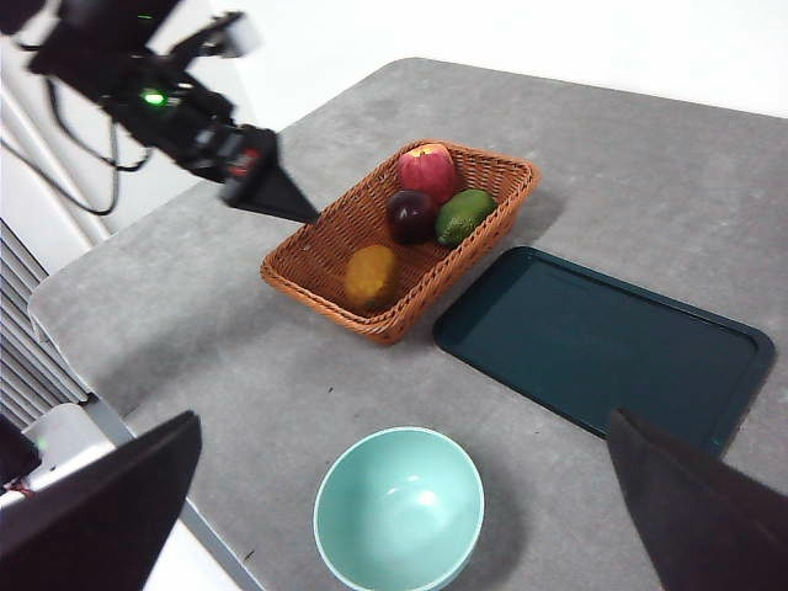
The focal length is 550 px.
left or right: which way does the red fruit at pixel 427,169 go to reach the dark teal flat plate at pixel 603,345?
Right.
The dark teal flat plate at pixel 603,345: which way does the orange fruit have to move to get there, right or left?
Right.
Which way must the dark teal flat plate at pixel 603,345 move to reach the brown wicker basket at pixel 334,254, left or right?
Left.
In the robot's view, is the dark purple fruit at pixel 411,216 narrower than 40 millimeters? True or false?
False.
